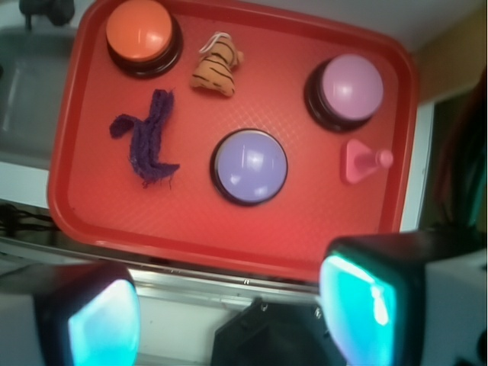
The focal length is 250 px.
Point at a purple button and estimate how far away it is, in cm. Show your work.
Position in the image: (249, 165)
Edge pixels: (213, 167), (287, 167)
Size in the image = 287 - 213 = 74 px
Physical size: about 7.7 cm
Distance from the camera = focal length * physical size / size in the image = 250 * 7.7 / 74 = 26.0 cm
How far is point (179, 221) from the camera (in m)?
0.285
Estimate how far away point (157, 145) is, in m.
0.251
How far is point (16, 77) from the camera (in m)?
0.281
